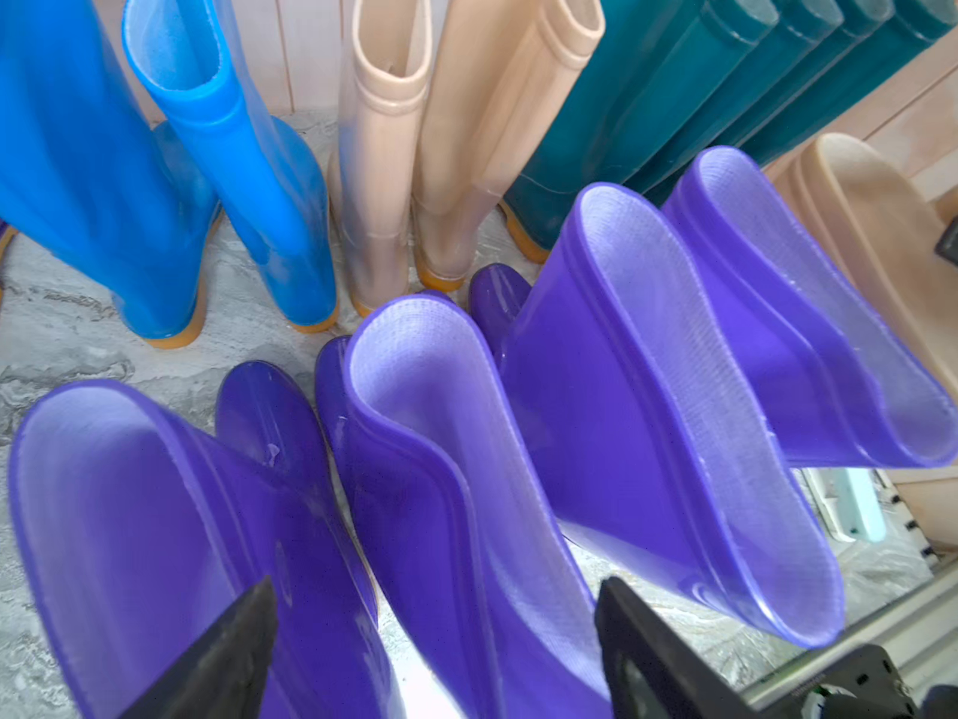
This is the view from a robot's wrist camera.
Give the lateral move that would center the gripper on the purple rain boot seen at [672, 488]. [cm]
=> 8.6 centimetres to the right
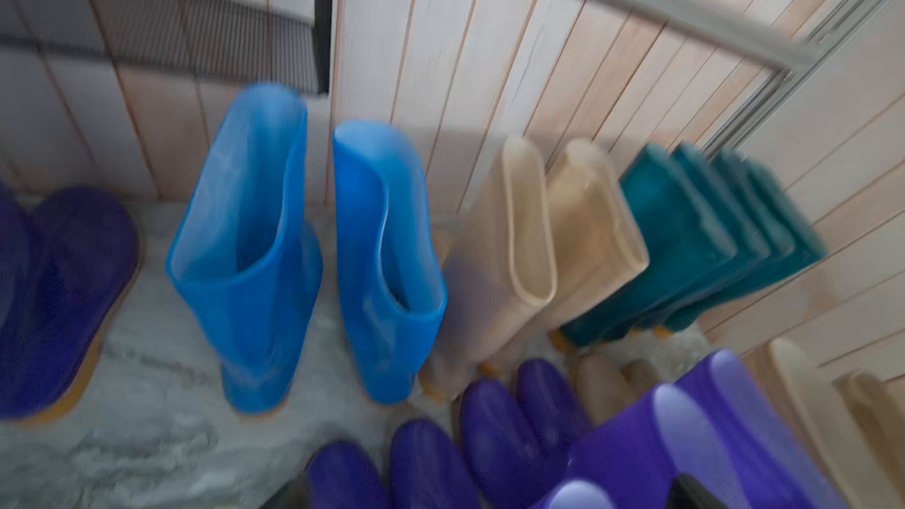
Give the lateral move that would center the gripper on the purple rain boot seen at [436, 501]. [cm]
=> 5.0 centimetres to the left
